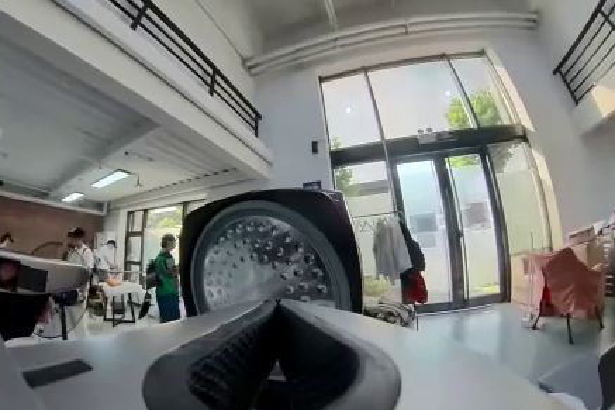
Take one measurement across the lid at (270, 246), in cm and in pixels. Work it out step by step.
Real span ≈ 12.1 cm
Edge pixels: (270, 190), (271, 289)
Apparent span = √((271 - 270)² + (289 - 190)²) = 99 px
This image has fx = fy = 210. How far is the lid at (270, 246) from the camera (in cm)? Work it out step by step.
Distance = focal length × real span / apparent span = 210 × 12.1 / 99 = 25.7 cm
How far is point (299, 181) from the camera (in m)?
3.374
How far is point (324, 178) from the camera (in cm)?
324.1
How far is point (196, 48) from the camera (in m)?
2.318
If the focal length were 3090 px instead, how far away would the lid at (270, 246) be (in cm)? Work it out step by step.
Distance = focal length × real span / apparent span = 3090 × 12.1 / 99 = 377.7 cm
